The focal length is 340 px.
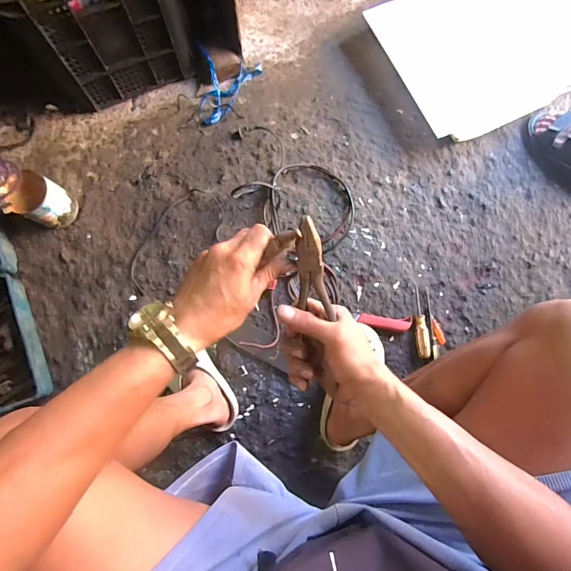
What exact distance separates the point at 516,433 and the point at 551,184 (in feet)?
2.490

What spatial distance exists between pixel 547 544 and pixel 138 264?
2.748ft

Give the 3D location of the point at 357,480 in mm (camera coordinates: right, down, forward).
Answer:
(106, 288, 503)

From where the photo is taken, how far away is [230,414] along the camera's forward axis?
72.2 cm

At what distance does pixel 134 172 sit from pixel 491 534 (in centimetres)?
95.0

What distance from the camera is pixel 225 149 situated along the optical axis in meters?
0.886

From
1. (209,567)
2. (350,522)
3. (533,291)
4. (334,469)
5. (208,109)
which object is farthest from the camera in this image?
(208,109)

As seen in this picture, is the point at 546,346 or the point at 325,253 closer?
the point at 546,346

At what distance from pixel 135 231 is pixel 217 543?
69.4cm

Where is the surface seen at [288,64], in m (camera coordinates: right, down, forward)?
(0.009, -0.609, 0.938)

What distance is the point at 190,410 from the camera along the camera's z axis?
59.4 cm

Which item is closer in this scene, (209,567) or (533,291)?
(209,567)

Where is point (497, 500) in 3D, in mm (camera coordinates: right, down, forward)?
(176, 178, 284)

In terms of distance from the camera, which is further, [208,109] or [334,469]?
[208,109]

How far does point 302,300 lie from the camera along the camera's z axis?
0.354 m

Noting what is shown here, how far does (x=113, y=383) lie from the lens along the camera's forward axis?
0.879 ft

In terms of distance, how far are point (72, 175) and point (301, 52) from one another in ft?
2.290

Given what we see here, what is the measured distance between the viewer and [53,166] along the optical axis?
0.859m

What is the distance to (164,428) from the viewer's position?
19.52 inches

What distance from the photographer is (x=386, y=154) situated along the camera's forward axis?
0.887m

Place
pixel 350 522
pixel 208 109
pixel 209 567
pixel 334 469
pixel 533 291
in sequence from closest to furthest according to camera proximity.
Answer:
pixel 209 567 → pixel 350 522 → pixel 334 469 → pixel 533 291 → pixel 208 109

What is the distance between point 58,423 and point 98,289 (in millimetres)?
642

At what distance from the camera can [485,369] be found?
428mm
